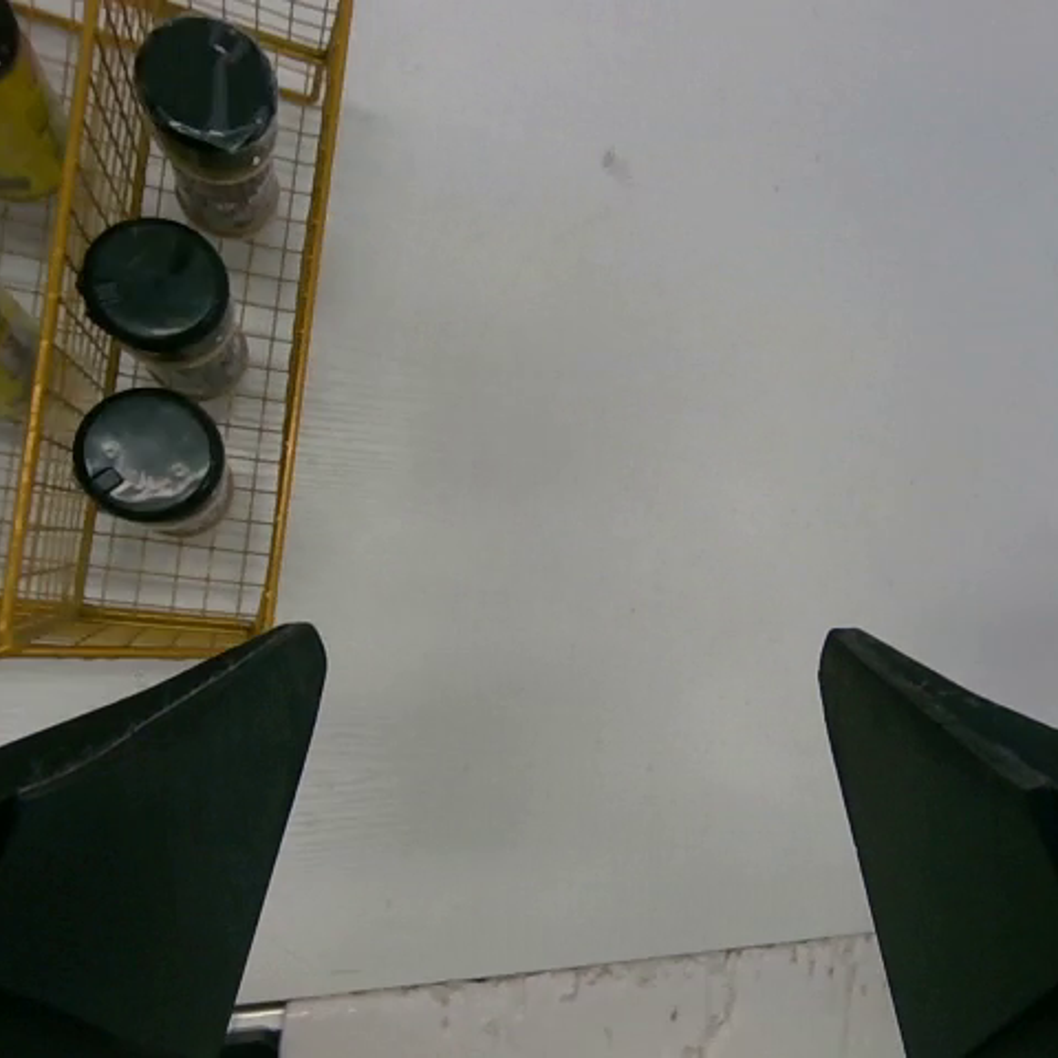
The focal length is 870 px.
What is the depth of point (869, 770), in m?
0.123
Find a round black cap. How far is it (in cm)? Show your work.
Location: (208, 89)
Edges: (164, 135), (254, 45)
Span in the image = sqrt((254 - 164)^2 + (135 - 45)^2) = 127 px
Actual span ≈ 4.1 cm
Distance = focal length * actual span / span in the image = 870 * 4.1 / 127 = 28.1 cm
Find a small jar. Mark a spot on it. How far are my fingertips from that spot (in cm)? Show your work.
Where the fingertips would meet: pixel (571, 641), depth ≈ 14.9 cm
Small jar: pixel (155, 285), depth ≈ 26.0 cm
Ahead = object depth - fingertip depth = 26.0 - 14.9 = 11.1 cm
Right of the fingertips ≈ -13.1 cm
Down from the fingertips ≈ -9.5 cm
Distance = sqrt(ahead^2 + right^2 + down^2) = sqrt(11.1^2 + (-13.1)^2 + (-9.5)^2) = 19.6 cm
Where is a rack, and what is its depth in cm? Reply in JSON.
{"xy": [18, 571], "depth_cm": 26.3}
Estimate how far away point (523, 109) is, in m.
0.462
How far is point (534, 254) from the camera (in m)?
0.462
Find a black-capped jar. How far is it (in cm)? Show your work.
Location: (150, 452)
Edges: (135, 521), (177, 393)
Span in the image = sqrt((177 - 135)^2 + (521 - 393)^2) = 135 px
Actual span ≈ 4.1 cm
Distance = focal length * actual span / span in the image = 870 * 4.1 / 135 = 26.4 cm
